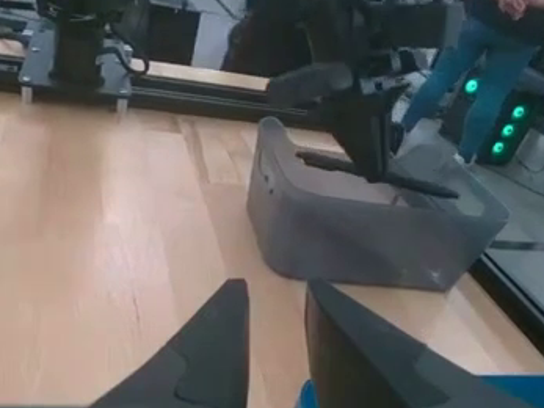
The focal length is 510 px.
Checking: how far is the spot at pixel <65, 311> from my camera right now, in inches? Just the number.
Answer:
12.4
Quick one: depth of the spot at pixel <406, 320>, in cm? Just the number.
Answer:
40.9
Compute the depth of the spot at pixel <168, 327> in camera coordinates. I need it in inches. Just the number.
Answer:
13.1
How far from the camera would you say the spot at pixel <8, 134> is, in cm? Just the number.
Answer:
48.5
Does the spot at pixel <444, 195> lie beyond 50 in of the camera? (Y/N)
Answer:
N
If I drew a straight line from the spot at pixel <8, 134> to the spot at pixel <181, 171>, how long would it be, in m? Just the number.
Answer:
0.176
